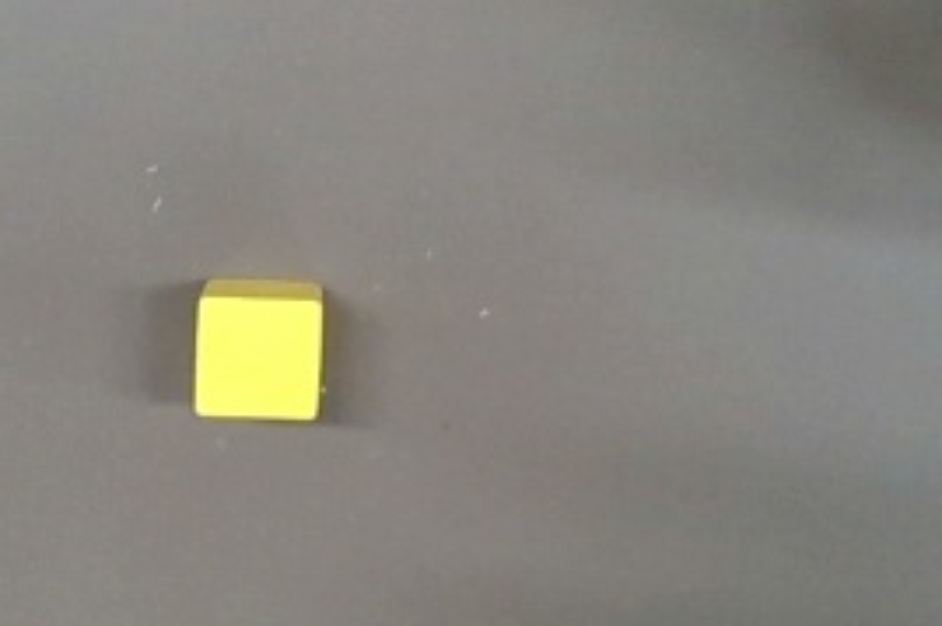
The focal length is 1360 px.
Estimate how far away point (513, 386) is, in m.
0.585
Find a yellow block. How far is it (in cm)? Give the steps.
Pixel: (257, 368)
Edge pixels: (256, 419), (262, 279)
Size in pixels = √((262 - 256)² + (419 - 279)²) = 140 px
True size ≈ 5.6 cm
Depth = focal length · true size / size in pixels = 1360 · 5.6 / 140 = 54.4 cm
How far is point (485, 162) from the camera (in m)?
0.572
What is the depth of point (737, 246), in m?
0.574
